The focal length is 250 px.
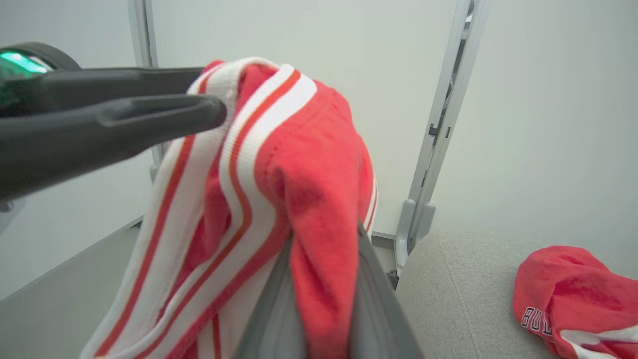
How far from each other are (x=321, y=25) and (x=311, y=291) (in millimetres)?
813

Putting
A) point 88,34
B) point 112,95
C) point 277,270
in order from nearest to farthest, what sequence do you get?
1. point 277,270
2. point 112,95
3. point 88,34

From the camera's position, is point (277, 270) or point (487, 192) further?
point (487, 192)

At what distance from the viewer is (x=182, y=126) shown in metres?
0.076

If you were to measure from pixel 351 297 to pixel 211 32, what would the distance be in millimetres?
957

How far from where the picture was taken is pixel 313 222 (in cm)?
6.8

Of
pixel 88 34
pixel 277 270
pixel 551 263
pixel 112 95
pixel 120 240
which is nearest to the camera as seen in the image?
pixel 277 270

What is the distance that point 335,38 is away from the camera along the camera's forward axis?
722 mm

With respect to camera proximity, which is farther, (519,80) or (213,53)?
(213,53)

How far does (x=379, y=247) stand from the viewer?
95.0cm

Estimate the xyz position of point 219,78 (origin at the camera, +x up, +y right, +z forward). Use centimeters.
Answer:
(3.7, -3.6, 8.9)

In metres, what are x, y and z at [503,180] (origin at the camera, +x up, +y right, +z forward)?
(-0.004, 0.581, 0.754)

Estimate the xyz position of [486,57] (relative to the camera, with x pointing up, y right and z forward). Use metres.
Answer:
(0.336, 0.461, 0.655)

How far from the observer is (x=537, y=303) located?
0.875 ft

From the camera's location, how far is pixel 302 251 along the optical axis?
0.226 ft

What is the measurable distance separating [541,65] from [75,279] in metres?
1.469

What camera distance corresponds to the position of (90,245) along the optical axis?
27.66 inches

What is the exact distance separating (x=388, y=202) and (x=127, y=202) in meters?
0.888

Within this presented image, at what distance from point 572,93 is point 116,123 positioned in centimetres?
96.7

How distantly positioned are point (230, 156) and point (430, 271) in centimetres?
45.6

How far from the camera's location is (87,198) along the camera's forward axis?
2.213 ft

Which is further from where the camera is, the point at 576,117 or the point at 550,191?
the point at 550,191

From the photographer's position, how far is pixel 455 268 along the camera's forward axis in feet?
1.321
